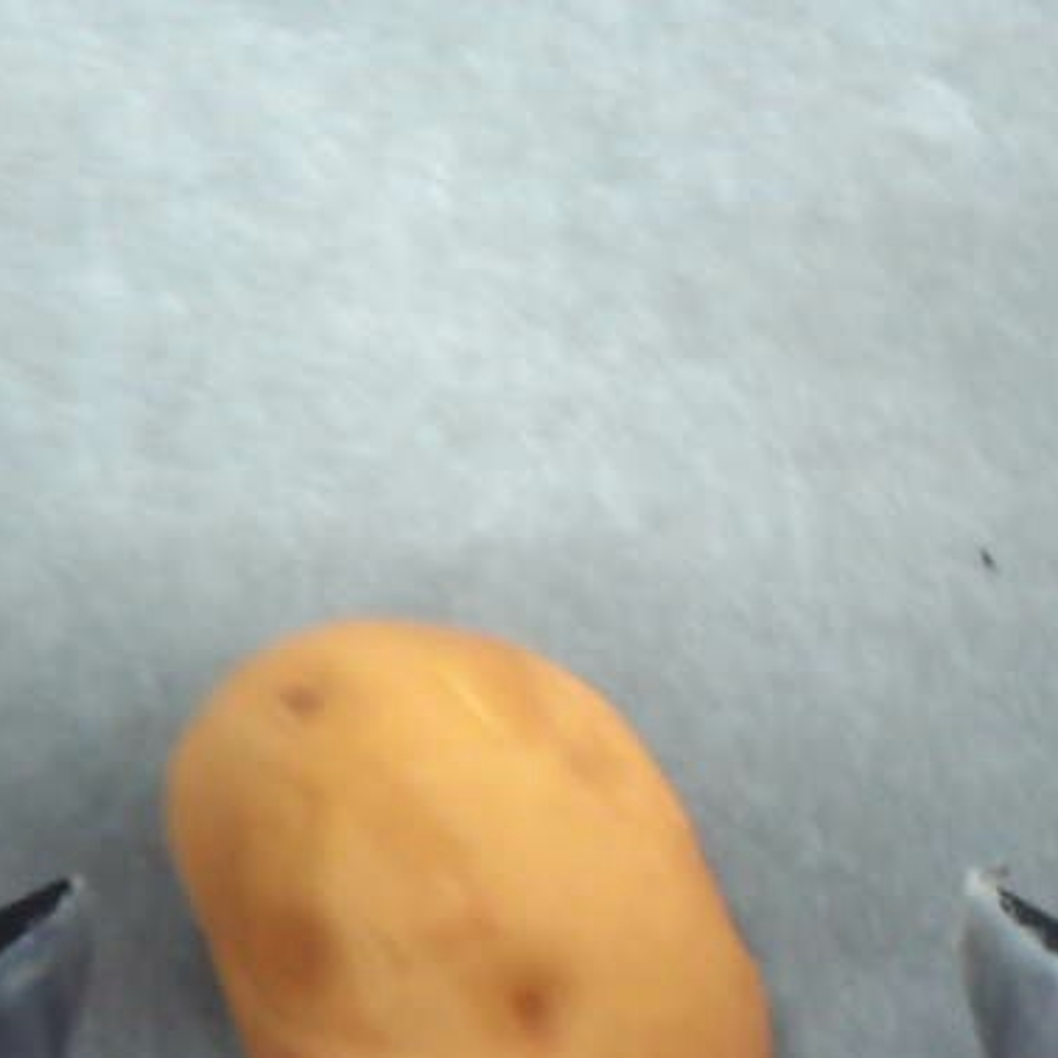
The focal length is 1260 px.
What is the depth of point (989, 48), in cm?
28.7
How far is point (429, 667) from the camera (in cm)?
15.0
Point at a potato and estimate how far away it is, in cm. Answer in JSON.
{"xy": [471, 969], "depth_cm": 13.0}
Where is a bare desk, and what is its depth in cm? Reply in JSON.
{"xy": [754, 340], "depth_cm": 24.1}
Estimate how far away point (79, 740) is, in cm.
18.9
